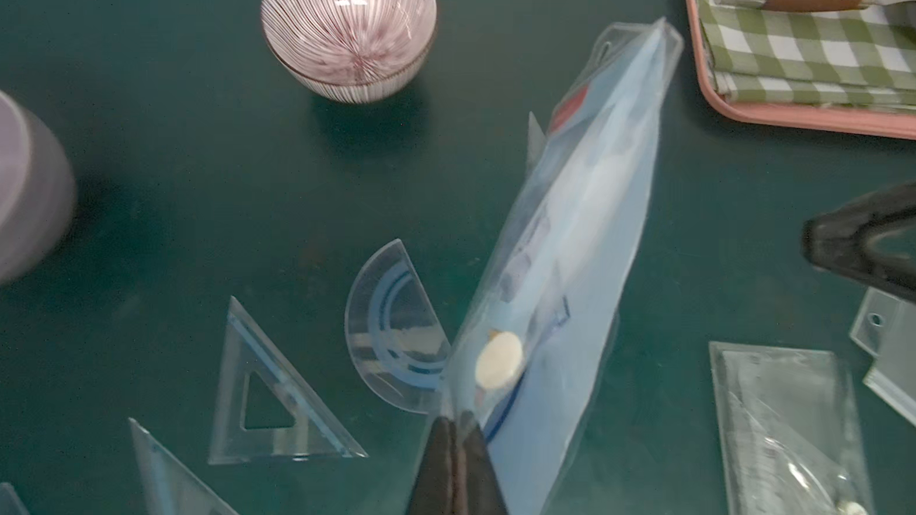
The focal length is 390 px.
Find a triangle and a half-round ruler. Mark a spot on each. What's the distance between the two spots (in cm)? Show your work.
Triangle: at (274, 400), depth ≈ 23.1 cm
Half-round ruler: at (394, 333), depth ≈ 24.7 cm
Gap across the image ≈ 7.6 cm
Depth gap = 24.7 - 23.1 = 1.6 cm
Straight-line distance = √(gap across the image² + depth gap²) = √(7.6² + 1.6²) = 7.8 cm
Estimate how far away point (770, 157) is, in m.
0.305
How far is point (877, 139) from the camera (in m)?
0.318
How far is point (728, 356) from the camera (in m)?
0.254
